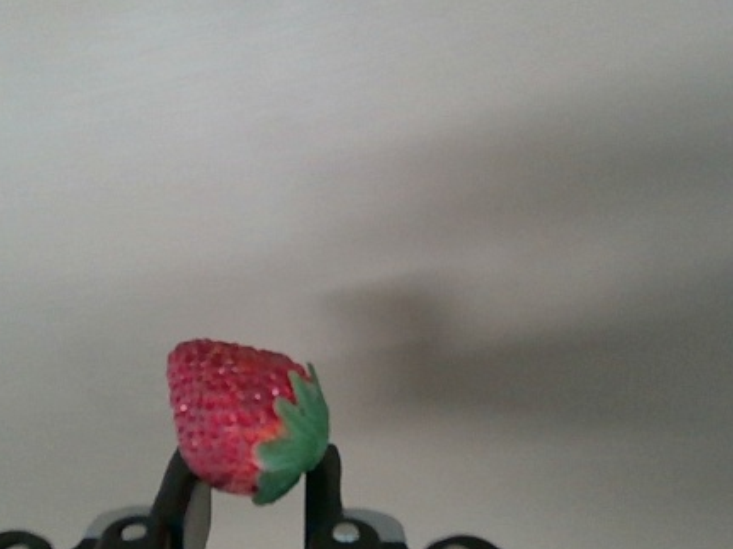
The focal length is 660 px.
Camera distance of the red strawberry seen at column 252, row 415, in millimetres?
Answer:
about 140 mm
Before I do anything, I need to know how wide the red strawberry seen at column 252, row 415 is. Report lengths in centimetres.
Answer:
about 3.4 cm
